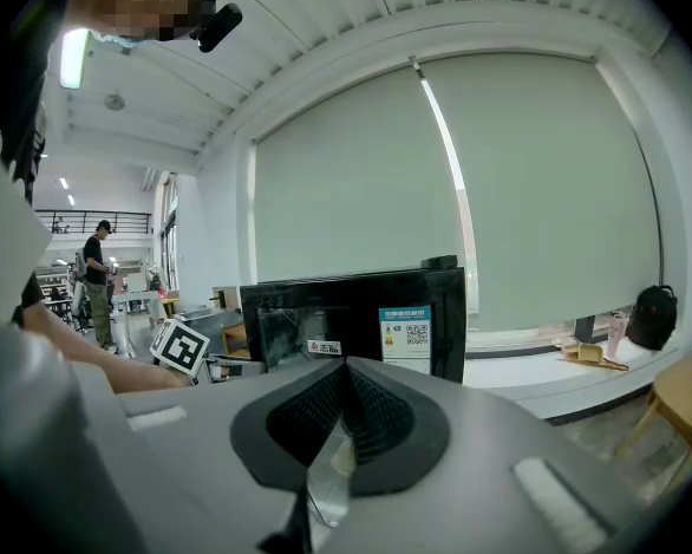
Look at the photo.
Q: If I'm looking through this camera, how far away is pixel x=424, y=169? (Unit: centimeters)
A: Looks like 91.6 centimetres.
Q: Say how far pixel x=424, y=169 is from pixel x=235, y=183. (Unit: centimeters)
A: They're about 161.4 centimetres apart.
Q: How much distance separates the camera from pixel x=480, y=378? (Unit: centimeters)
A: Its depth is about 75.7 centimetres.
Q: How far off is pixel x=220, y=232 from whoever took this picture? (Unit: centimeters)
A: Roughly 158.2 centimetres from the viewpoint.
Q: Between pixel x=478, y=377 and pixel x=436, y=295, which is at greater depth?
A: Pixel x=478, y=377 is farther.
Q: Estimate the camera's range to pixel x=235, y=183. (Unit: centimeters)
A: It's 141.8 centimetres away.
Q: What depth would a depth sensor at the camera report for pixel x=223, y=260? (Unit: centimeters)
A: I'd estimate 157.7 centimetres.
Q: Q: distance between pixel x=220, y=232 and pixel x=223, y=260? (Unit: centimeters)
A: They're about 30.3 centimetres apart.
